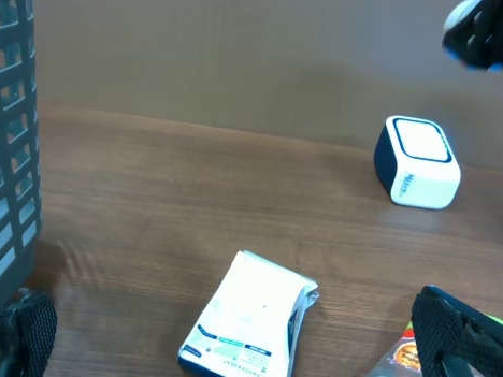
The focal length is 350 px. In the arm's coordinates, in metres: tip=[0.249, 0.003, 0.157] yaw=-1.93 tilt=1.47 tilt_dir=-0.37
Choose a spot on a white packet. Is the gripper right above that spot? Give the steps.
White packet: at (241, 343)
Where the gripper would land: below the picture
Offset right in the picture: about 0.025 m
Offset up in the picture: about 0.089 m
Picture right, in the arm's axes = (cos(yaw), sin(yaw)) = (cos(-1.93), sin(-1.93)) = (-0.352, -0.936)
Picture up, in the arm's axes = (-sin(yaw), cos(yaw)) = (0.936, -0.352)
Move = offset right * picture right + offset up * picture up = 0.025 * (-0.352, -0.936) + 0.089 * (0.936, -0.352) = (0.075, -0.055) m
Target = tip + move = (0.249, 0.003) + (0.075, -0.055) = (0.324, -0.052) m
Length of the move = sqrt(0.075^2 + (-0.055)^2) = 0.093 m
Lined up (within 0.02 m)? 0.093 >= 0.02, so no
